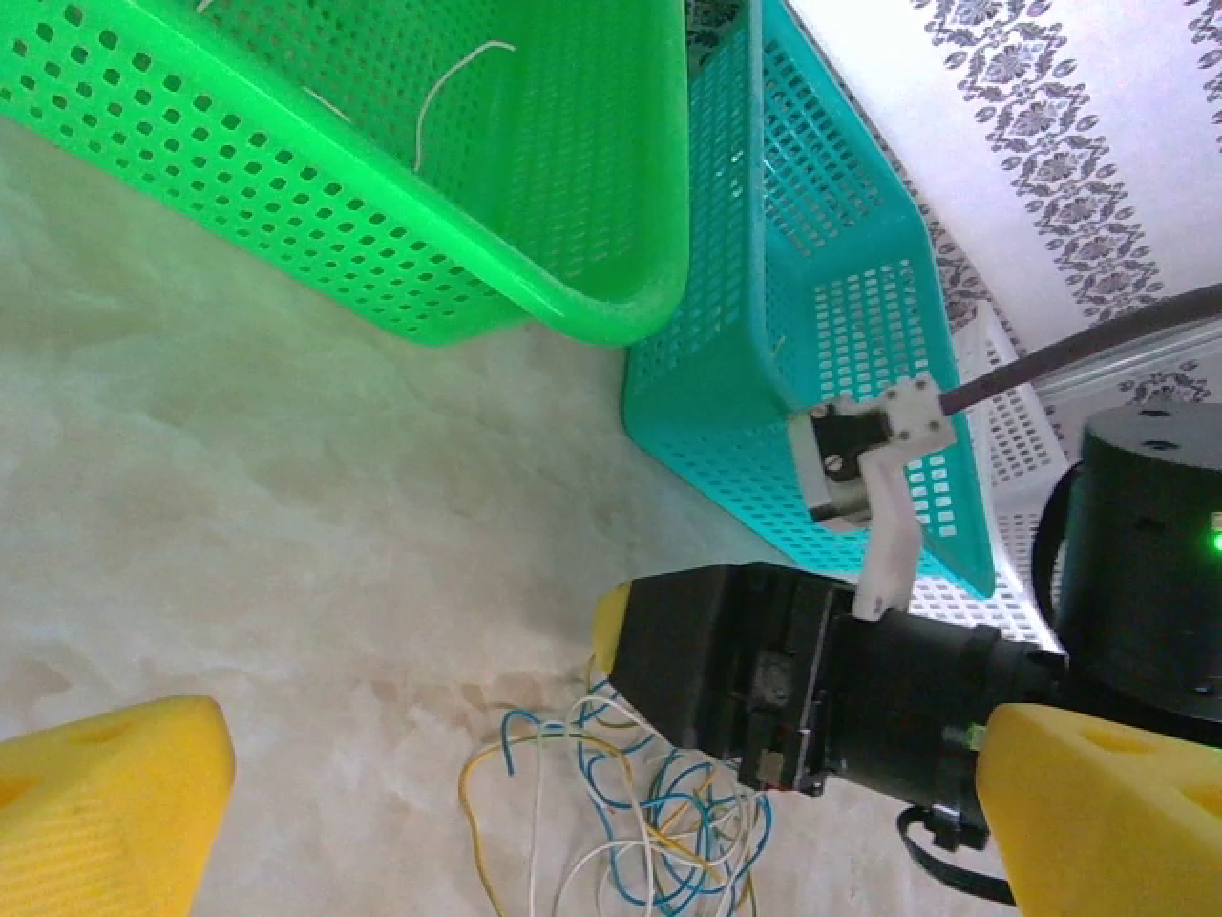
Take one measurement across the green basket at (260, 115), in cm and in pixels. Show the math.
Actual span ≈ 20.3 cm
Opposite edges: (111, 172), (686, 172)
Span in pixels = 686 − 111 = 575 px
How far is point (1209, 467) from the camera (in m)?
0.15
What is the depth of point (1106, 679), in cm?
17.4
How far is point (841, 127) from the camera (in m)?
0.54
